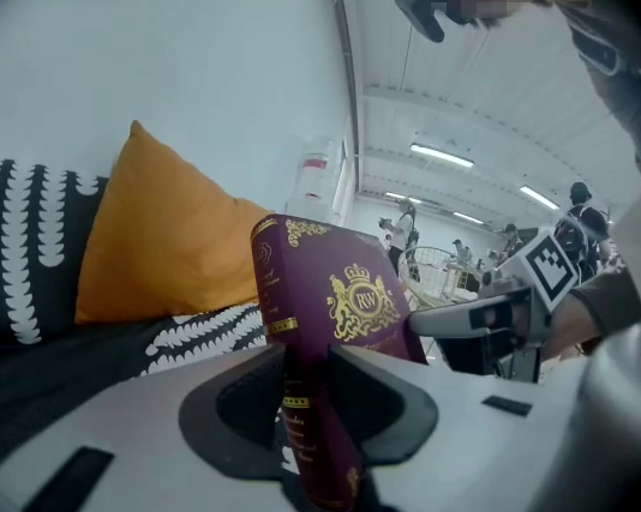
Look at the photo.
[INFO] pixel (367,180) z distance from camera: 4.77 m
[INFO] pixel (343,290) depth from viewpoint: 0.13 m
[INFO] farther of pixel (327,403) and pixel (360,413): pixel (327,403)
[INFO] farther one between pixel (172,284) and pixel (211,235): pixel (211,235)
[INFO] sensor-to-pixel (169,238) distance: 0.28 m
[INFO] pixel (211,235)–pixel (172,284) distance: 0.14 m
